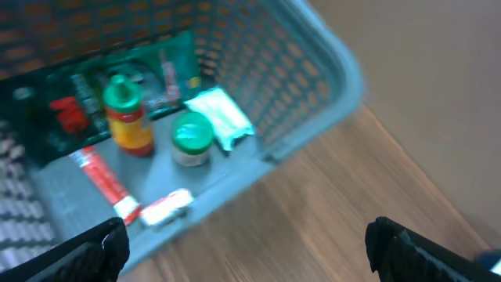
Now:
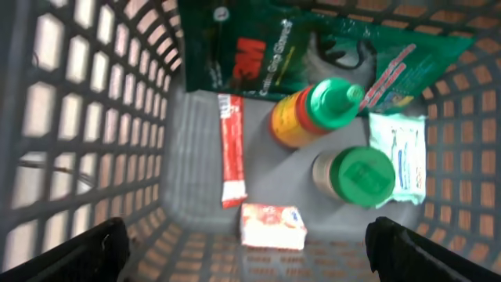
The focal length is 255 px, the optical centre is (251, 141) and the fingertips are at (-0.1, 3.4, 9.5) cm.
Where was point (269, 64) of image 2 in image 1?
[86, 108]
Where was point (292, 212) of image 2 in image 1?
[177, 189]
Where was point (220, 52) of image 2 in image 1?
[44, 121]
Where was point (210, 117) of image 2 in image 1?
[74, 173]
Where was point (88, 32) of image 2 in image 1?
out of view
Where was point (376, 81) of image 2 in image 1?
[164, 79]
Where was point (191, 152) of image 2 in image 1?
[73, 208]
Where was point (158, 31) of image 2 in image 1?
out of view
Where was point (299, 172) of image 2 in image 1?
[167, 165]
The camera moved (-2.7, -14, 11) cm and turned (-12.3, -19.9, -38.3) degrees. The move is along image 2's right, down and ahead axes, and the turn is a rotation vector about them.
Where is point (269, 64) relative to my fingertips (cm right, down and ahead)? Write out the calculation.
In image 1: (86, 108)
Lens distortion: small
Without the rotation = (86, 108) rotated by (12.3, 19.9, 38.3) degrees = (247, -5)
Disparity in y = -5 - 64 = -69 px
Pixels from centre = -5 - 141 = -146 px
Depth = (focal length * move down - pixels from centre * move ahead) / disparity = (255 * (-14) - (-146) * 11) / (-69) = (-3570 - (-1606)) / (-69) = -1964 / (-69) = 28.5 cm
Right of the camera = (x - centre x) * depth / focal length = (269 - 251) * 28.5 / 255 = 2.0 cm
Down from the camera = (y - centre y) * depth / focal length = (64 - 141) * 28.5 / 255 = -8.6 cm
Offset = (right, down, depth) - fingertips = (2.0, -8.6, 28.5) - (-0.1, 3.4, 9.5) = (2.1, -12.0, 19.0) cm
Between the fingers? no
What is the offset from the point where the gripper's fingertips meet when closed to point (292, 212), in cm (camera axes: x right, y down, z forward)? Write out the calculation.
In image 1: (177, 189)
Lens distortion: small
Without the rotation = (177, 189) rotated by (12.3, 19.9, 38.3) degrees = (266, 111)
Disparity in y = 111 - 212 = -101 px
Pixels from centre = 111 - 141 = -30 px
Depth = (focal length * move down - pixels from centre * move ahead) / disparity = (255 * (-14) - (-30) * 11) / (-101) = (-3570 - (-330)) / (-101) = -3240 / (-101) = 32.1 cm
Right of the camera = (x - centre x) * depth / focal length = (292 - 251) * 32.1 / 255 = 5.2 cm
Down from the camera = (y - centre y) * depth / focal length = (212 - 141) * 32.1 / 255 = 8.9 cm
Offset = (right, down, depth) - fingertips = (5.2, 8.9, 32.1) - (-0.1, 3.4, 9.5) = (5.3, 5.5, 22.6) cm
Between the fingers? no
